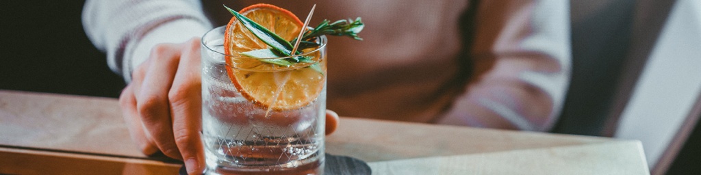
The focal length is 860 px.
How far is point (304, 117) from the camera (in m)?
0.574
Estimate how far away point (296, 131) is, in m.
0.576
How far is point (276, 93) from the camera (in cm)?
54.9
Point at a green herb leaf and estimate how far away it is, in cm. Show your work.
Position in the image: (263, 33)
Edges: (224, 6), (291, 52)
Size in pixels = √((291 - 224)² + (52 - 6)²) = 81 px
Actual size ≈ 5.2 cm
Distance from the camera = focal length · actual size / size in pixels = 860 · 5.2 / 81 = 55.2 cm
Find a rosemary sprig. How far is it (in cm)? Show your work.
Position in the image: (304, 44)
Edges: (241, 53), (361, 29)
Size in pixels = √((361 - 241)² + (53 - 29)²) = 122 px
Actual size ≈ 8.2 cm
Distance from the camera = focal length · actual size / size in pixels = 860 · 8.2 / 122 = 57.8 cm
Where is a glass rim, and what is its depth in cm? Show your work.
Position in the image: (303, 54)
Edges: (200, 42), (324, 47)
Size in pixels = √((324 - 200)² + (47 - 42)²) = 124 px
Actual size ≈ 8.3 cm
Distance from the camera = focal length · actual size / size in pixels = 860 · 8.3 / 124 = 57.6 cm
